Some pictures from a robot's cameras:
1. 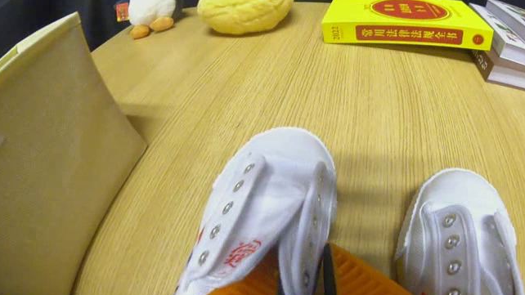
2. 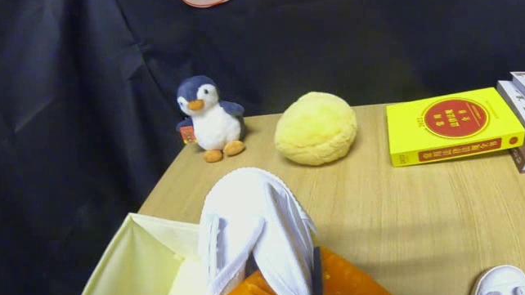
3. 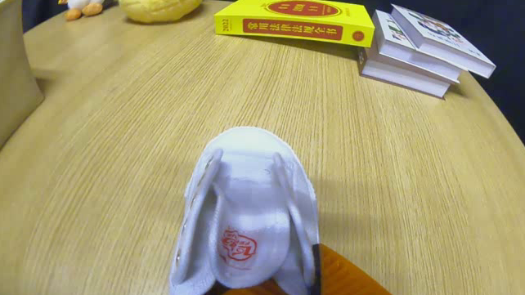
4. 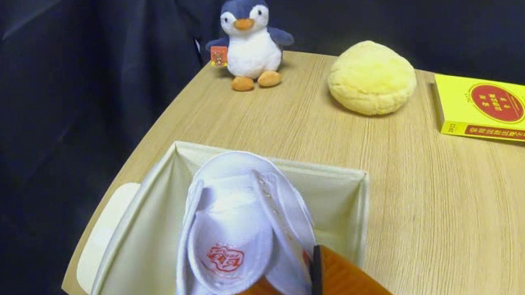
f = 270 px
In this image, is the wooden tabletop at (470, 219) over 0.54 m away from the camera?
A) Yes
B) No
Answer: B
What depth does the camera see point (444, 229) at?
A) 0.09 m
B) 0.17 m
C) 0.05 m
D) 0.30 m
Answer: D
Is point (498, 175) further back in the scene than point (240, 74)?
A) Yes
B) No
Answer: B
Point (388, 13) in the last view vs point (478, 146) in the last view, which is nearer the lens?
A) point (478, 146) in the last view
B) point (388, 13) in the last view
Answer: A
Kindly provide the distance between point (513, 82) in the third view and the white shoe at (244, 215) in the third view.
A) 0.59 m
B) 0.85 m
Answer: B
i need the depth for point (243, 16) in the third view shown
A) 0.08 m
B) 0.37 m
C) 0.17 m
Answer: B
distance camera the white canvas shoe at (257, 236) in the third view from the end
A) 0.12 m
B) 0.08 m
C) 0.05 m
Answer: A
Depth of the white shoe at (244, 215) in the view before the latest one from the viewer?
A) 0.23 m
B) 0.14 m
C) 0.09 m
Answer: B
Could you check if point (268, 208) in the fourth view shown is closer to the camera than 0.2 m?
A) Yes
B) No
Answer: A
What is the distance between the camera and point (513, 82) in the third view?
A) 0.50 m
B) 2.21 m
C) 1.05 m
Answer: A
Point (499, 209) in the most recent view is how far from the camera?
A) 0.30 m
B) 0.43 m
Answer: A
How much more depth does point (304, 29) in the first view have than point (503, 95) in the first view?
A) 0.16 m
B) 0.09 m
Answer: A
